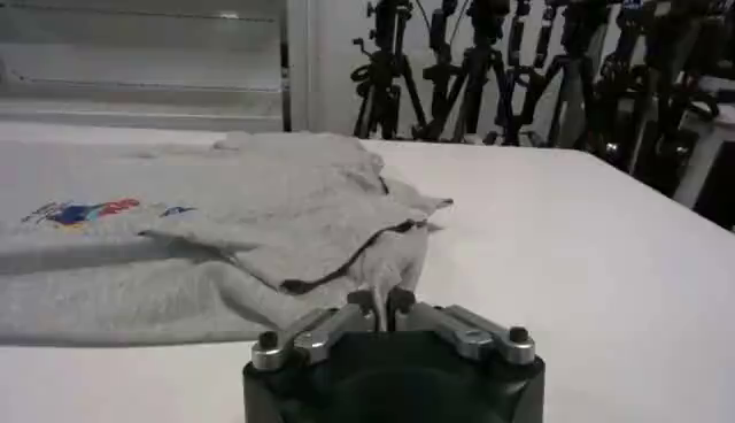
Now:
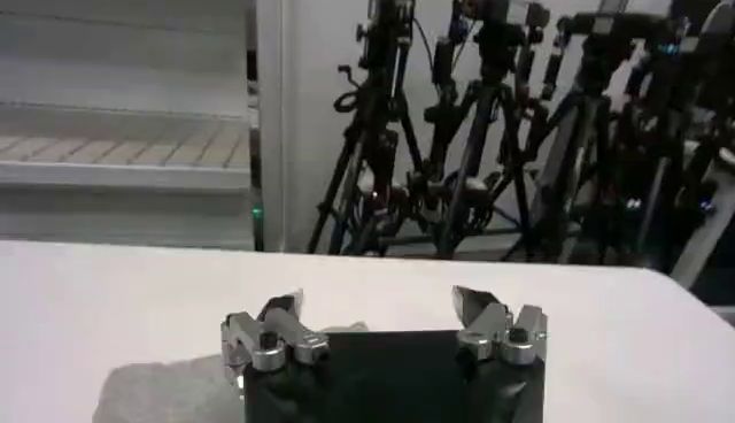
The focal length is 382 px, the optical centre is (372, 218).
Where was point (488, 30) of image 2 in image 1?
[477, 3]
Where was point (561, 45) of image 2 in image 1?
[549, 17]
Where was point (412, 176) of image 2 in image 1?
[416, 129]
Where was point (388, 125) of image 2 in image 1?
[393, 81]
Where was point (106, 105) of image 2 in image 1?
[168, 82]
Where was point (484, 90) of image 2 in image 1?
[476, 54]
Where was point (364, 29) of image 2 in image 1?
[373, 5]
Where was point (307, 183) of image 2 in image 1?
hidden
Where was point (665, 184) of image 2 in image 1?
[648, 135]
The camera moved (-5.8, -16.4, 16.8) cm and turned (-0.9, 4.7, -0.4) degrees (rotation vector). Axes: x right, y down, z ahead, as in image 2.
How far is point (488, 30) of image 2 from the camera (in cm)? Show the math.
Match in image 1: (477, 3)
Lens distortion: small
Corrected for the turn = (477, 3) rotated by (0.9, -4.7, 0.4) degrees = (446, 0)
Shift in x = 446 − 488 = -42 px
Pixels from centre = 446 − 372 = 74 px
Depth = (focal length × move right − pixels from centre × move ahead) ÷ shift = (382 × (-5.8) − 74 × 16.8) ÷ (-42) = (-2215.6 − 1243.2) ÷ (-42) = -3458.8 ÷ (-42) = 82.4 cm
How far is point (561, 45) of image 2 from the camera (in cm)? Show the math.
Match in image 1: (549, 17)
Lens distortion: small
Corrected for the turn = (549, 17) rotated by (0.9, -4.7, 0.4) degrees = (515, 17)
Shift in x = 515 − 561 = -46 px
Pixels from centre = 515 − 372 = 143 px
Depth = (focal length × move right − pixels from centre × move ahead) ÷ shift = (382 × (-5.8) − 143 × 16.8) ÷ (-46) = (-2215.6 − 2402.4) ÷ (-46) = -4618 ÷ (-46) = 100.4 cm
